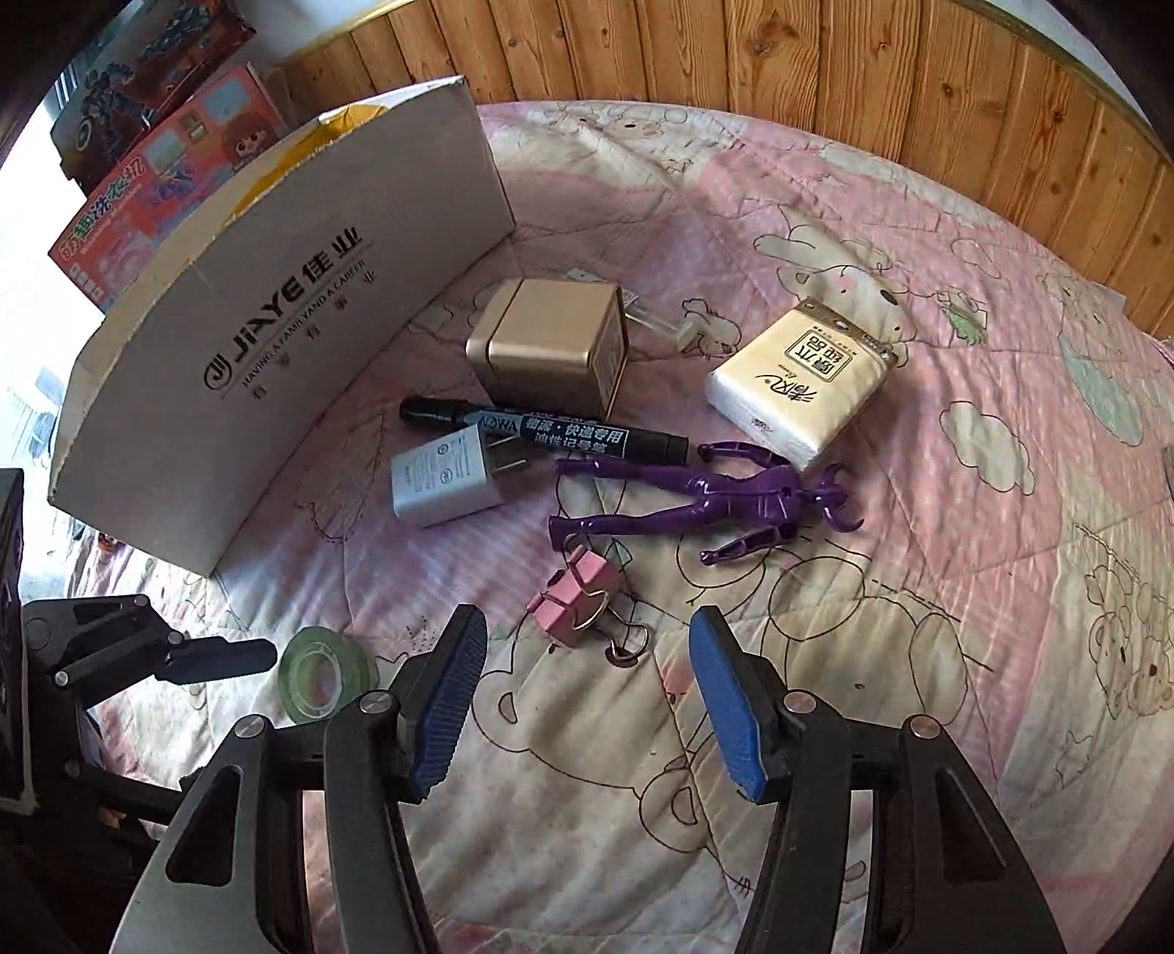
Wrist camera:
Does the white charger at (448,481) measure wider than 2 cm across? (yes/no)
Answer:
yes
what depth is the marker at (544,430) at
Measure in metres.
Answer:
roughly 0.182 m
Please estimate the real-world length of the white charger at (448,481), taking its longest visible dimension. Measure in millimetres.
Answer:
roughly 56 mm
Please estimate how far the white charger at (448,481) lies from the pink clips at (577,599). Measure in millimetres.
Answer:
roughly 68 mm
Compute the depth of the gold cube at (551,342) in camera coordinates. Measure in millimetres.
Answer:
roughly 157 mm
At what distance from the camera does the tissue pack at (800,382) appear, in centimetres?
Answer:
roughly 15.6 cm
